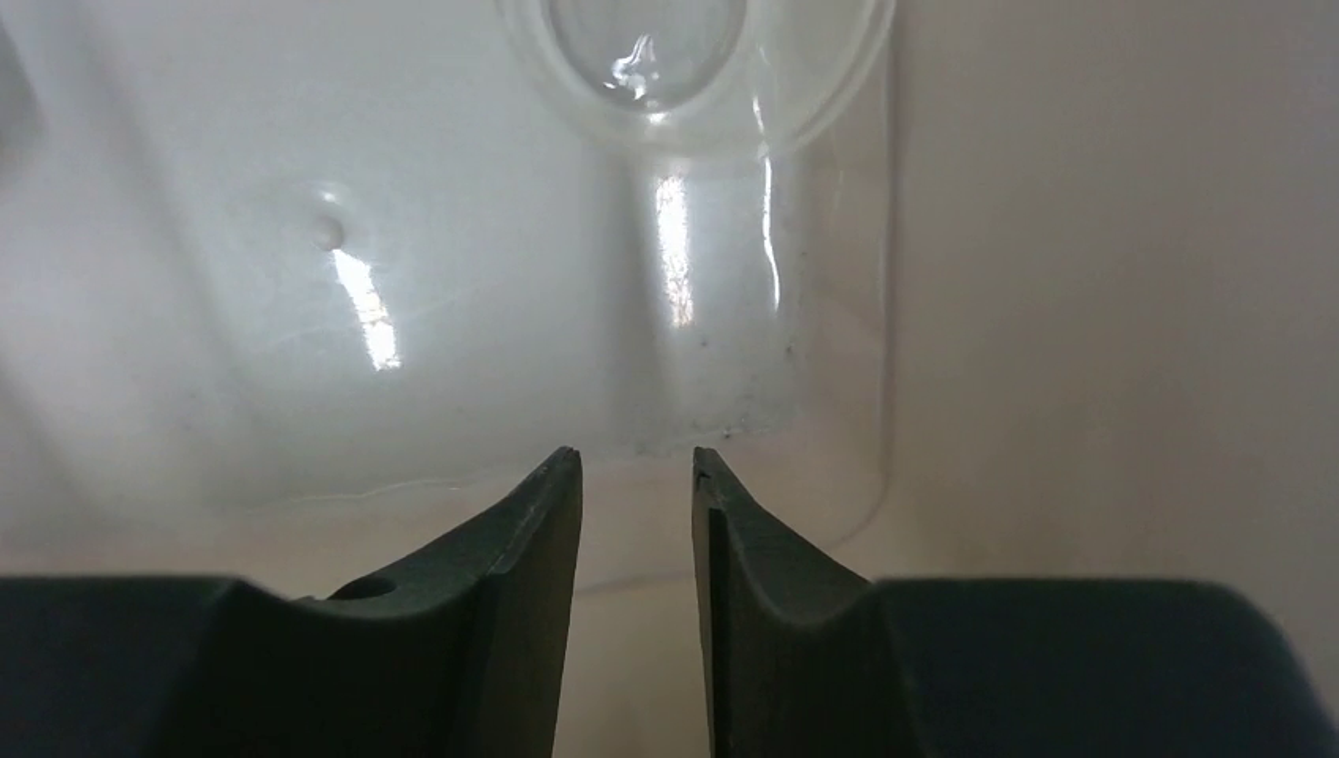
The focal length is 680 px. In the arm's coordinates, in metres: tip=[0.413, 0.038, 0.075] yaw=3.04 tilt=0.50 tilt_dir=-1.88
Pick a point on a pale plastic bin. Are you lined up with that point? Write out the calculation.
Pale plastic bin: at (360, 291)
Going straight down, the gripper lands at: (624, 379)
Error right in the image ~ -0.068 m
Error up in the image ~ 0.028 m
Image right, in the arm's axes = (cos(yaw), sin(yaw)) = (cos(3.04), sin(3.04)) = (-0.995, 0.101)
Image up, in the arm's axes = (-sin(yaw), cos(yaw)) = (-0.101, -0.995)
Move = error right * image right + error up * image up = -0.068 * (-0.995, 0.101) + 0.028 * (-0.101, -0.995) = (0.065, -0.035) m
New position = tip + move = (0.413, 0.038) + (0.065, -0.035) = (0.478, 0.003) m
Length of the move = sqrt(0.065**2 + (-0.035)**2) = 0.074 m
Lined up (within 0.02 m)? 0.074 >= 0.02, so no
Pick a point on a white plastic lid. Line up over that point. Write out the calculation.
White plastic lid: at (686, 78)
Going straight down, the gripper lands at: (624, 379)
Error right in the image ~ 0.016 m
Error up in the image ~ 0.079 m
Image right, in the arm's axes = (cos(yaw), sin(yaw)) = (cos(3.04), sin(3.04)) = (-0.995, 0.101)
Image up, in the arm's axes = (-sin(yaw), cos(yaw)) = (-0.101, -0.995)
Move = error right * image right + error up * image up = 0.016 * (-0.995, 0.101) + 0.079 * (-0.101, -0.995) = (-0.024, -0.077) m
New position = tip + move = (0.413, 0.038) + (-0.024, -0.077) = (0.389, -0.039) m
Length of the move = sqrt((-0.024)**2 + (-0.077)**2) = 0.081 m
Lined up before the move (within 0.02 m)? 0.081 >= 0.02, so no
